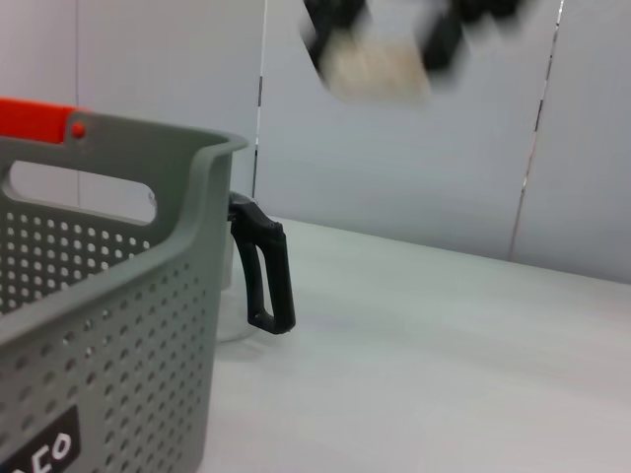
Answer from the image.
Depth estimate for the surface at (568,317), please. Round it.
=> Depth: 0.66 m.
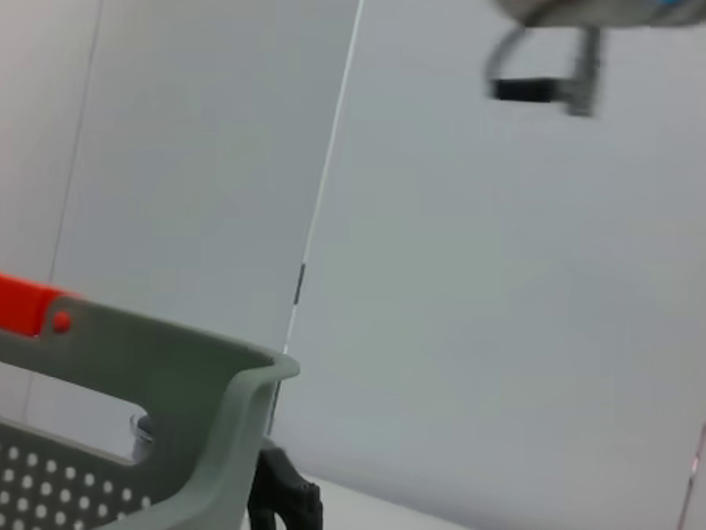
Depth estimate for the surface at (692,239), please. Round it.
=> Depth: 0.84 m.
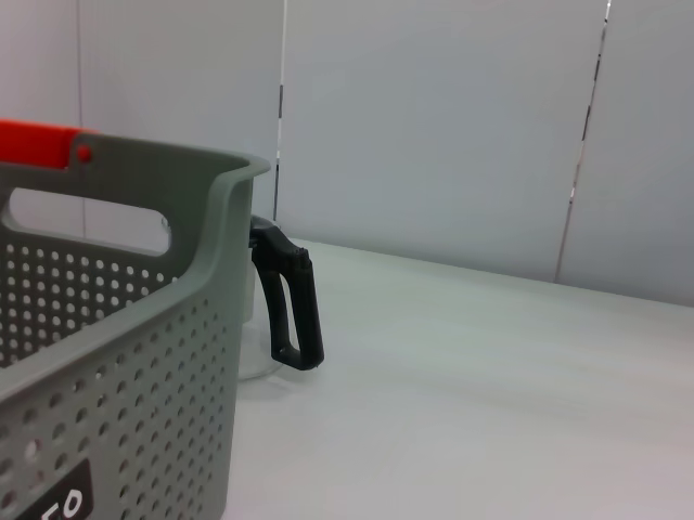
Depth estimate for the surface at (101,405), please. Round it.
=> Depth: 0.22 m.
